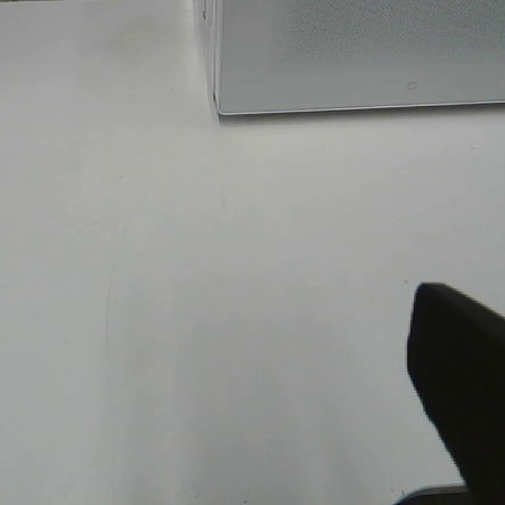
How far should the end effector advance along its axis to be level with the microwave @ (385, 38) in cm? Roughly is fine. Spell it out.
Thirty-four centimetres.
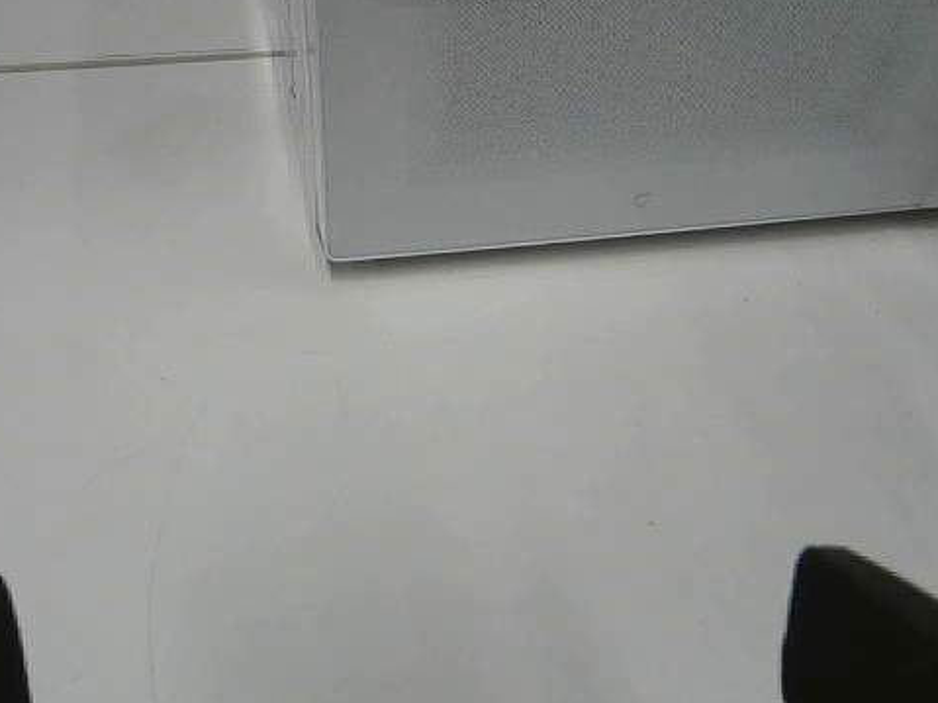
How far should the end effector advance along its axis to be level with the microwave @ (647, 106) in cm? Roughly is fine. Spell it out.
Forty centimetres.
